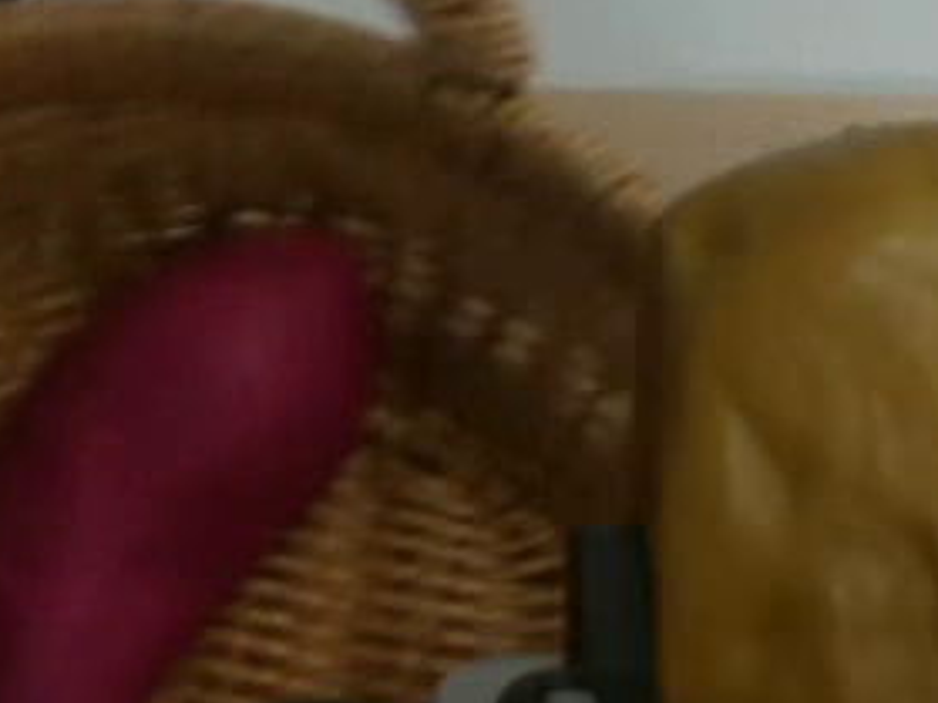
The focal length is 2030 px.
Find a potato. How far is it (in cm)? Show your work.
Location: (200, 408)
Edges: (9, 421), (228, 600)
Span in the image = √((228 − 9)² + (600 − 421)²) = 283 px
Physical span ≈ 4.5 cm
Depth = focal length × physical span / span in the image = 2030 × 4.5 / 283 = 32.3 cm
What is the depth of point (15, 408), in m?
0.331
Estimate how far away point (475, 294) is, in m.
0.327
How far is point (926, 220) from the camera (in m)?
0.160
